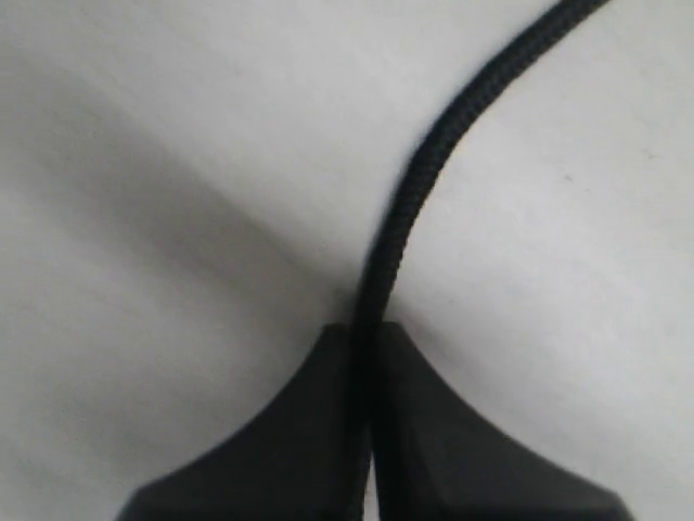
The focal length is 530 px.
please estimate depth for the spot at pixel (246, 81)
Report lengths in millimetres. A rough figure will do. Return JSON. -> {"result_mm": 120}
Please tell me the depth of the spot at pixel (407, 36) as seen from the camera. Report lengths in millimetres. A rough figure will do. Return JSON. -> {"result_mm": 121}
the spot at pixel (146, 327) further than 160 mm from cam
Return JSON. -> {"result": false}
